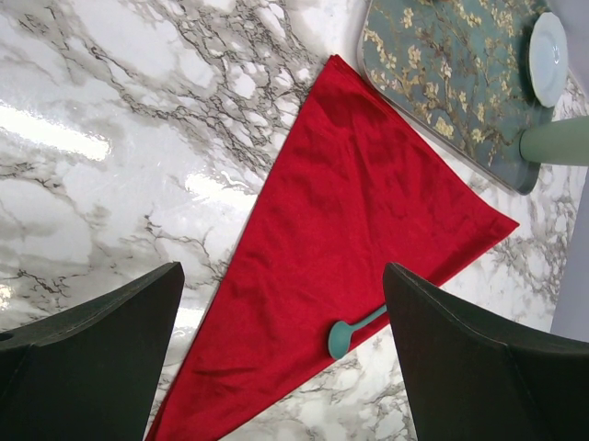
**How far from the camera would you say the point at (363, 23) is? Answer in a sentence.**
From where the picture was taken, the point at (363, 23) is about 39.0 centimeters away.

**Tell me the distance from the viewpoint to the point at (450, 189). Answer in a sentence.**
The z-distance from the camera to the point at (450, 189) is 51.2 centimeters.

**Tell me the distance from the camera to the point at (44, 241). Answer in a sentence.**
The point at (44, 241) lies at roughly 25.6 centimeters from the camera.

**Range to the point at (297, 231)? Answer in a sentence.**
The image puts the point at (297, 231) at a depth of 37.4 centimeters.

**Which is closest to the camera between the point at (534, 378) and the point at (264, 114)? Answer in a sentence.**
Depth-wise, of the point at (534, 378) and the point at (264, 114), the nearer is the point at (534, 378).

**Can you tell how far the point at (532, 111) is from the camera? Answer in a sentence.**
In camera coordinates, the point at (532, 111) has a depth of 61.2 centimeters.

